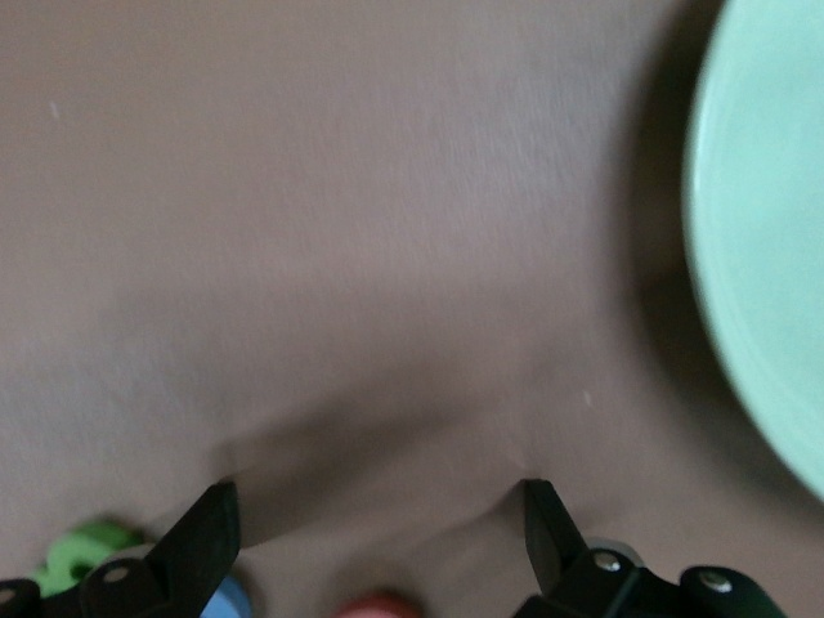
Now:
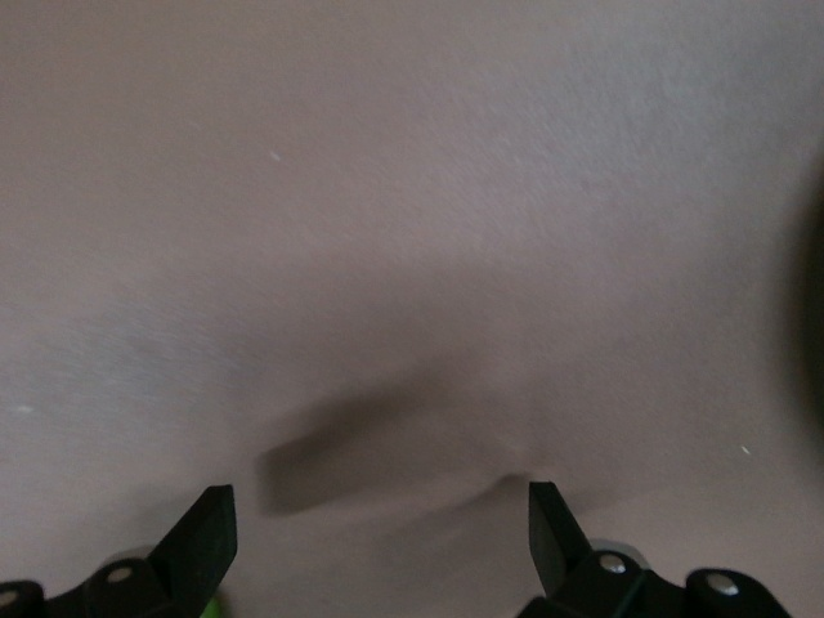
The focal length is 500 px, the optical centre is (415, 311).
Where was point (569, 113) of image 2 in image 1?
[365, 46]
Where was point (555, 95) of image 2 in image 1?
[349, 28]
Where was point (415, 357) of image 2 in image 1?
[222, 320]
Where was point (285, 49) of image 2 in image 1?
out of view
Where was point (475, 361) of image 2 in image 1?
[288, 320]
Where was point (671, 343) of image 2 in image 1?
[497, 287]
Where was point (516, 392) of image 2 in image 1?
[336, 351]
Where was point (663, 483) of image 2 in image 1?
[505, 442]
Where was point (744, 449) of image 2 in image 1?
[587, 399]
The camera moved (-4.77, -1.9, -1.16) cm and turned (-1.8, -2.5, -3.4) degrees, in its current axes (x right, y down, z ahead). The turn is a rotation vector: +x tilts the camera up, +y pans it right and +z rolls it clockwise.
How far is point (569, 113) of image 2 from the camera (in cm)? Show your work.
Same point in image 1: (365, 46)
Lens distortion: small
With the camera's turn undone = (365, 46) rotated by (1.8, 2.5, 3.4) degrees = (403, 24)
Disparity in x = 403 - 569 = -166 px
Pixels from centre = 403 - 415 = -12 px
Depth = (focal length * move right - pixels from centre * move ahead) / disparity = (500 * (-4.77) - (-12) * (-1.16)) / (-166) = (-2385 - 13.92) / (-166) = -2398.92 / (-166) = 14.5 cm
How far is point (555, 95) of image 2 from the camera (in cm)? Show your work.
Same point in image 1: (349, 28)
Lens distortion: small
With the camera's turn undone = (349, 28) rotated by (1.8, 2.5, 3.4) degrees = (388, 5)
Disparity in x = 388 - 555 = -167 px
Pixels from centre = 388 - 415 = -27 px
Depth = (focal length * move right - pixels from centre * move ahead) / disparity = (500 * (-4.77) - (-27) * (-1.16)) / (-167) = (-2385 - 31.32) / (-167) = -2416.32 / (-167) = 14.5 cm
